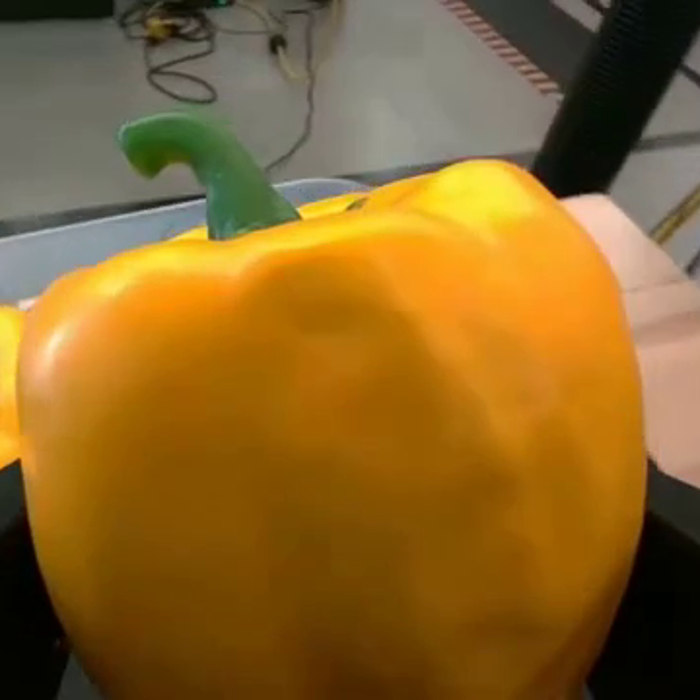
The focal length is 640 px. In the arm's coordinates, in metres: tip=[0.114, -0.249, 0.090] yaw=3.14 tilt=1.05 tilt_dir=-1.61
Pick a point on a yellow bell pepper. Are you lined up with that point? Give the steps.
Yellow bell pepper: at (325, 448)
Spot straight below the gripper: (330, 457)
Error right in the image ≈ -0.007 m
Error up in the image ≈ -0.024 m
Image right, in the arm's axes = (cos(yaw), sin(yaw)) = (cos(3.14), sin(3.14)) = (-1.000, 0.002)
Image up, in the arm's axes = (-sin(yaw), cos(yaw)) = (-0.002, -1.000)
Move = error right * image right + error up * image up = -0.007 * (-1.000, 0.002) + (-0.024) * (-0.002, -1.000) = (0.007, 0.024) m
New position = tip + move = (0.114, -0.249) + (0.007, 0.024) = (0.121, -0.225) m
Distance to move = sqrt(0.007^2 + 0.024^2) = 0.025 m
Lined up (within 0.02 m)? 0.025 >= 0.02, so no
